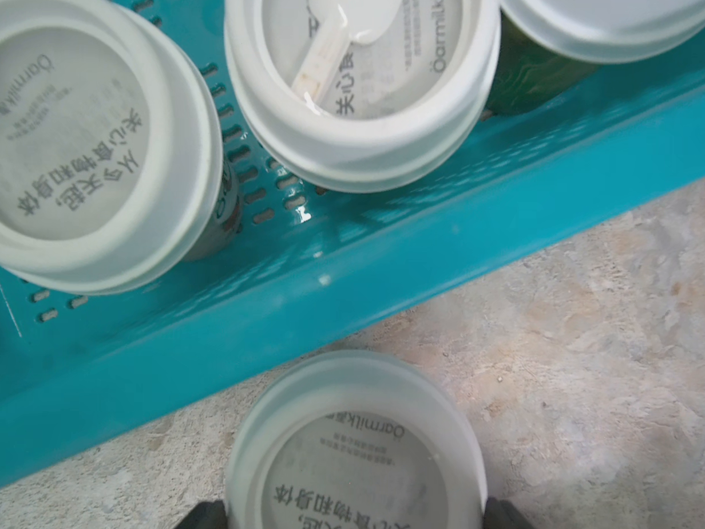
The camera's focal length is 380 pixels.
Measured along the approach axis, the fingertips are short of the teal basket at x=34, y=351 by 7.7 cm.
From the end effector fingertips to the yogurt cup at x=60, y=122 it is 11.4 cm.
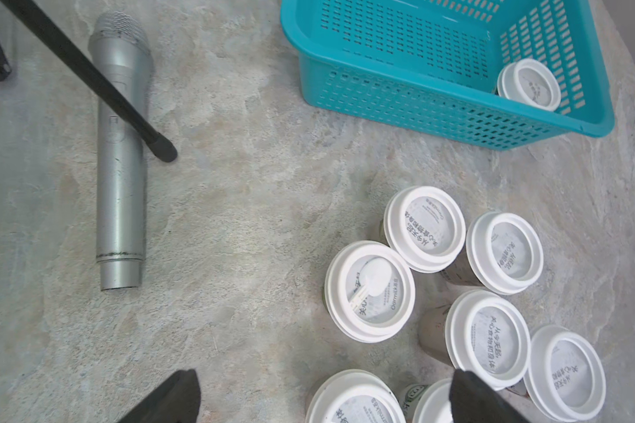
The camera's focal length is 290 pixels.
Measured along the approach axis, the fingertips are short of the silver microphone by 22.3 cm.
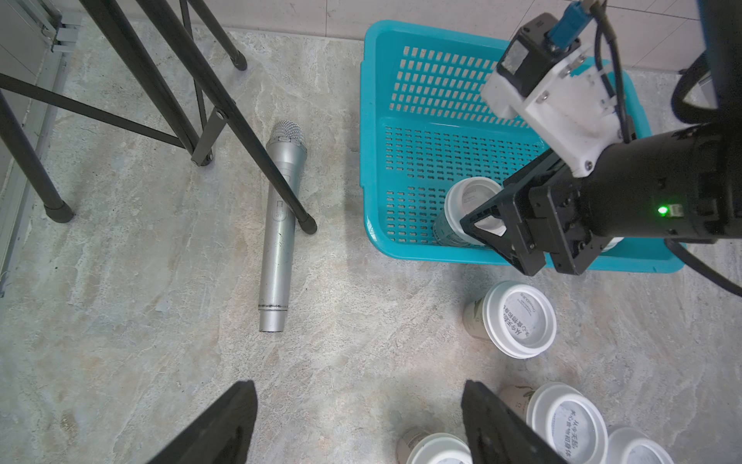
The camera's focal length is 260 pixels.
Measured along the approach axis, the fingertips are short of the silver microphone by 25.1 cm.
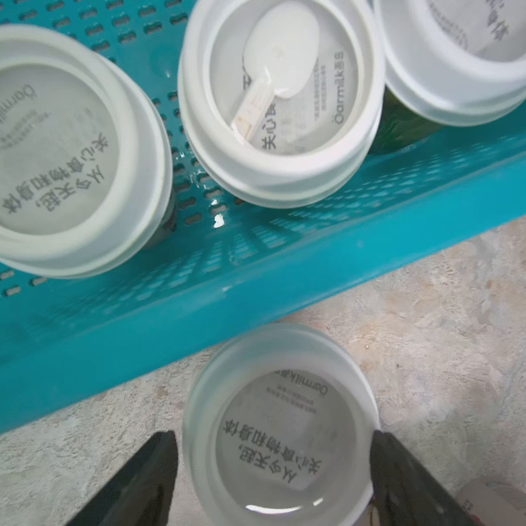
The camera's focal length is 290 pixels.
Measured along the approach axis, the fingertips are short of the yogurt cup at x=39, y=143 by 3.5 cm.
